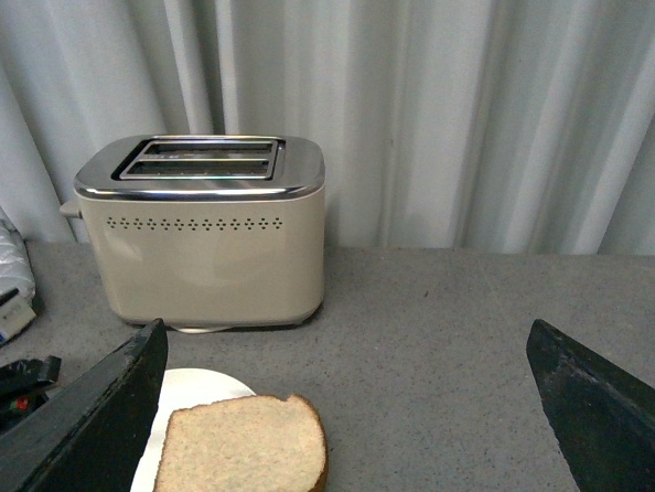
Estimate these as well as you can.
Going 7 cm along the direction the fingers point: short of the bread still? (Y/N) Y
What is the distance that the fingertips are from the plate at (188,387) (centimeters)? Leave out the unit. 36.5
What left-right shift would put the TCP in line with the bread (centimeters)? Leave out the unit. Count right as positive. -5.1
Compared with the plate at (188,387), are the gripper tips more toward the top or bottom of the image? top
